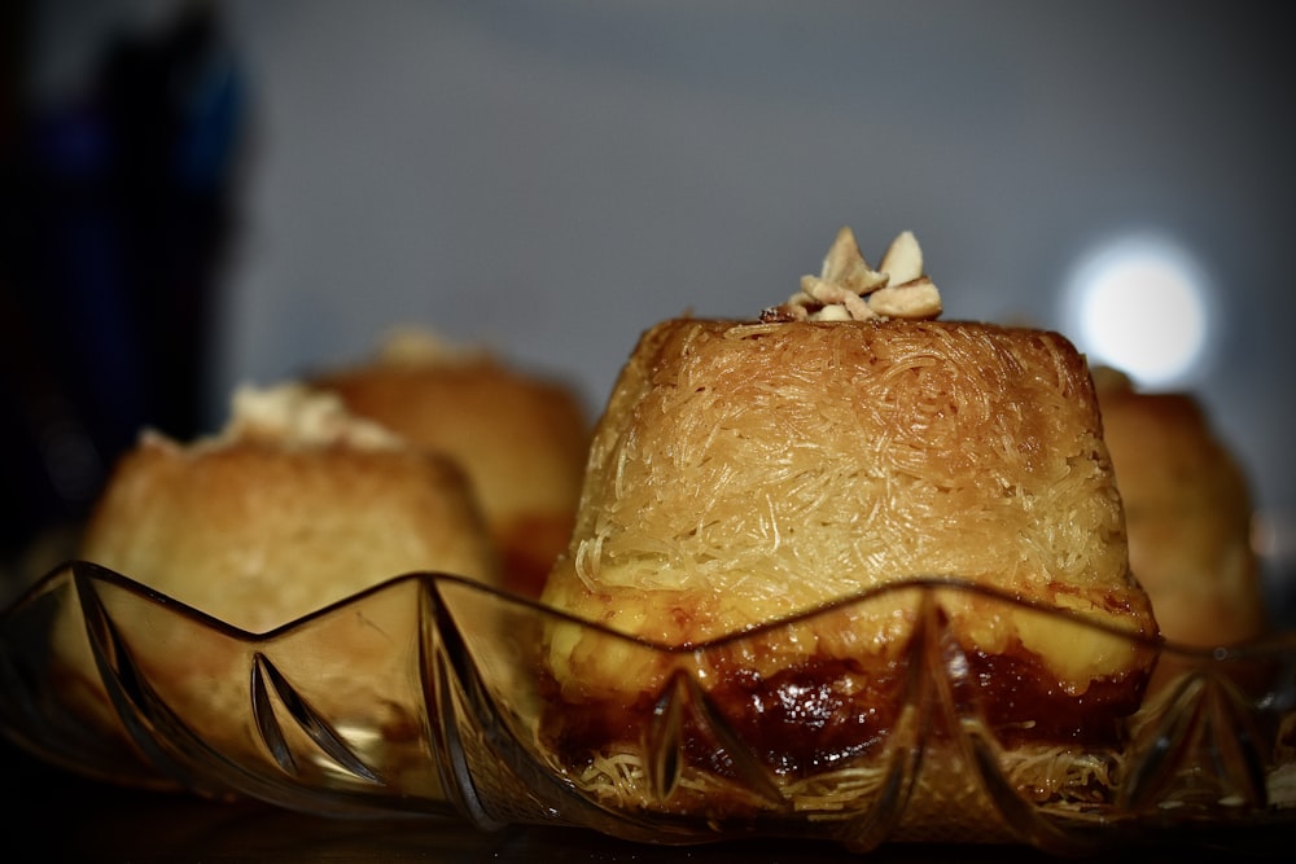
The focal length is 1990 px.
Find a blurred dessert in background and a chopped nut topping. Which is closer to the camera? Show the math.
Blurred dessert in background: pixel (285, 512), depth ≈ 26.7 cm
Chopped nut topping: pixel (863, 285), depth ≈ 22.7 cm
Depths: 22.7 < 26.7
Closer: chopped nut topping
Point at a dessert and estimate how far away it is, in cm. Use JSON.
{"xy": [833, 525], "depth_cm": 21.2}
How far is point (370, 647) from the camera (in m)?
0.216
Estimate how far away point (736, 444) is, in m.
0.214
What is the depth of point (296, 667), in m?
0.221
